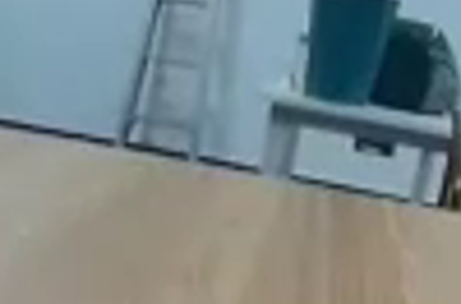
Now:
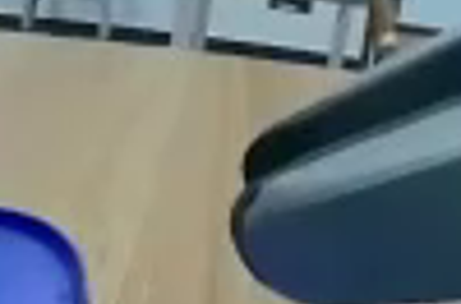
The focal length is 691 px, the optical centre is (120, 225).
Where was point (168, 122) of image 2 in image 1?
[258, 245]
